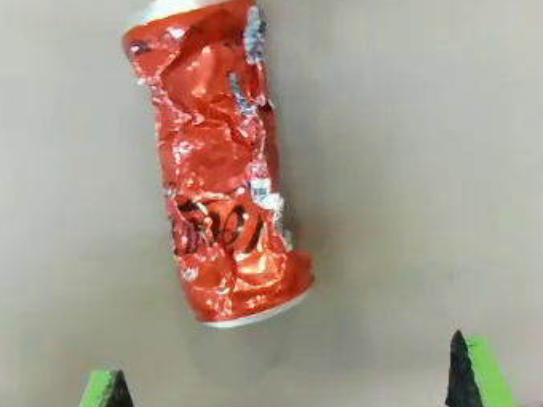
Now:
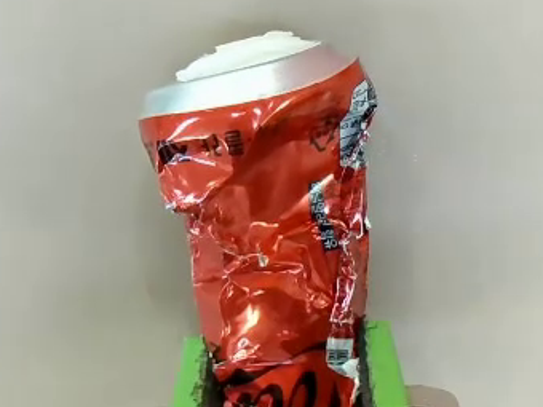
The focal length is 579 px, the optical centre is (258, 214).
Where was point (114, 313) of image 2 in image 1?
[80, 48]
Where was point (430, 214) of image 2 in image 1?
out of view
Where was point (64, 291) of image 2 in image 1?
[49, 34]
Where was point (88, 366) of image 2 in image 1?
[60, 93]
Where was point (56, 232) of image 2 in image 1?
out of view
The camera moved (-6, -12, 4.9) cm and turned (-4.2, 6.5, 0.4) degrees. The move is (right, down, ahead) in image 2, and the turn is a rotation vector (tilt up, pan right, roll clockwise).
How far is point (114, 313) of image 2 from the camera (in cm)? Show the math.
In image 1: (80, 48)
Lens distortion: too large to triangulate
Depth: about 17.4 cm
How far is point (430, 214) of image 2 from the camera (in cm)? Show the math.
In image 1: out of view, so can't triangulate
Depth: about 17.2 cm
